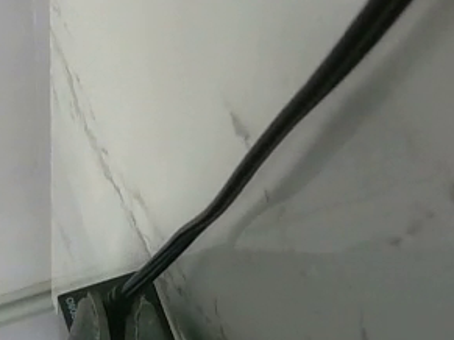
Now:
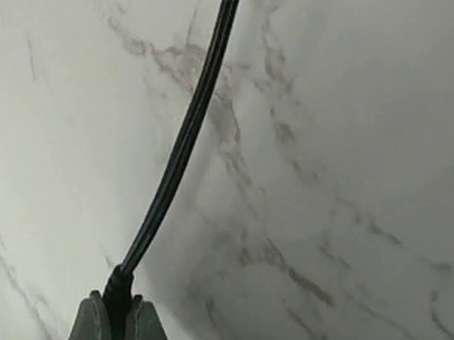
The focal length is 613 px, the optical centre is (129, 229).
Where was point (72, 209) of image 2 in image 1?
[173, 29]
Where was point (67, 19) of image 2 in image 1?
out of view
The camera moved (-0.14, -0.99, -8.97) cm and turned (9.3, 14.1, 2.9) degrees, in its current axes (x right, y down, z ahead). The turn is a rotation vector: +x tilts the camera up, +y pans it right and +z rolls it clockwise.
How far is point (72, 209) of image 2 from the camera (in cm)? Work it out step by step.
Match in image 1: (173, 29)
Lens distortion: small
Corrected for the turn = (173, 29) rotated by (-9.3, -14.1, -2.9) degrees = (14, 135)
Shift in y = 135 - 209 = -74 px
Pixels from centre = 135 - 229 = -94 px
Depth = (focal length * move down - pixels from centre * move ahead) / shift = (613 * (-0.99) - (-94) * (-8.97)) / (-74) = (-606.87 - 843.18) / (-74) = -1450.05 / (-74) = 19.6 cm
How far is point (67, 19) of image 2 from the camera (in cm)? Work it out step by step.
Match in image 1: out of view, so can't triangulate
Estimated depth ≈ 16.2 cm
